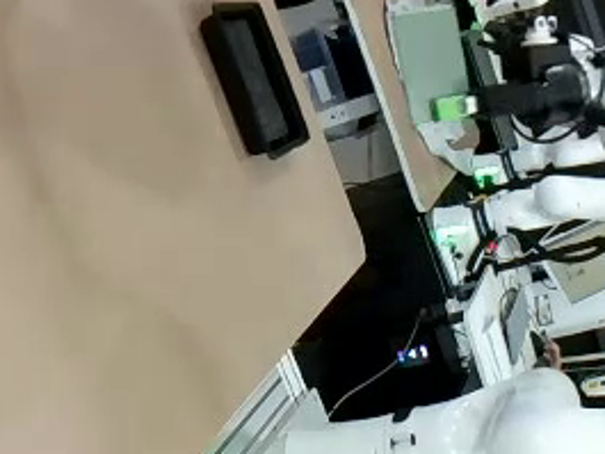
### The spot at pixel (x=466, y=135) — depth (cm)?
~269.8 cm

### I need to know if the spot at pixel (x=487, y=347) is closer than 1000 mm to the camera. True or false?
false

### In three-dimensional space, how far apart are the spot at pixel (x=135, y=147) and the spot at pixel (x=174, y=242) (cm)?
~9.4 cm

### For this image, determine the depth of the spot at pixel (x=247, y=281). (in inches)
~33.7 in

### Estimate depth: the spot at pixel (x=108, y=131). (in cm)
~70.8 cm

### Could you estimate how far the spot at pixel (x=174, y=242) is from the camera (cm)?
~75.3 cm

